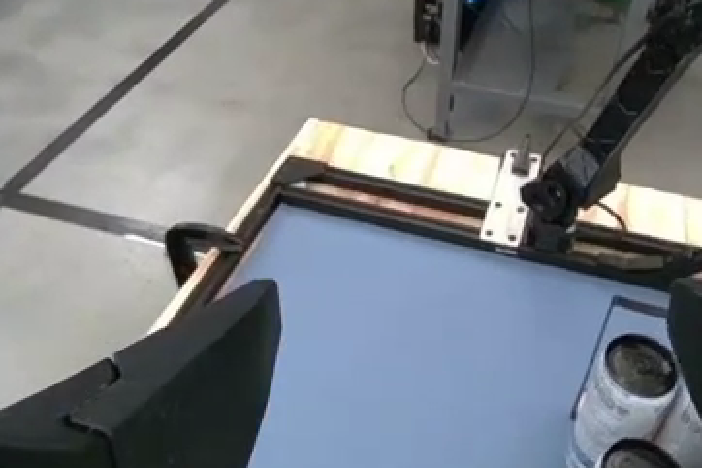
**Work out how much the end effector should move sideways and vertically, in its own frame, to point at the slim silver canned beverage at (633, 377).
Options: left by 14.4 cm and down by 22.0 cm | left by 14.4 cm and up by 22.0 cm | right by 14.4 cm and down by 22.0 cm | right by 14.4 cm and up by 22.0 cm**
right by 14.4 cm and down by 22.0 cm

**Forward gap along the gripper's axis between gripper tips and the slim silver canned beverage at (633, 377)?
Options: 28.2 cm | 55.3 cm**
28.2 cm

